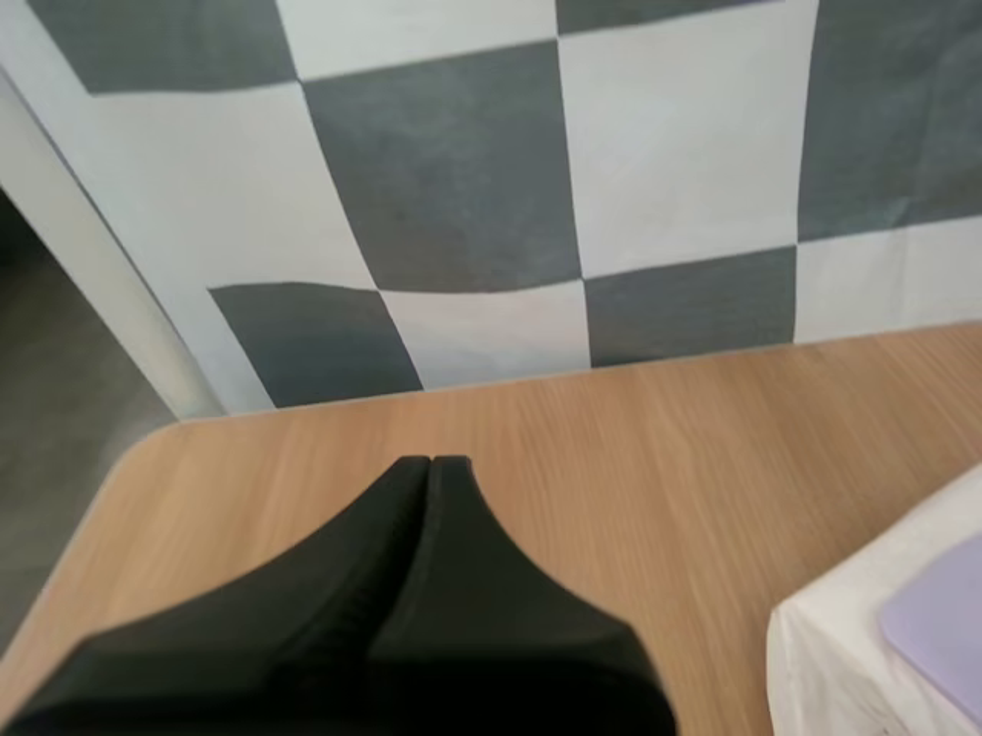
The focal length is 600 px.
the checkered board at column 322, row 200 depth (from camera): 39.7 cm
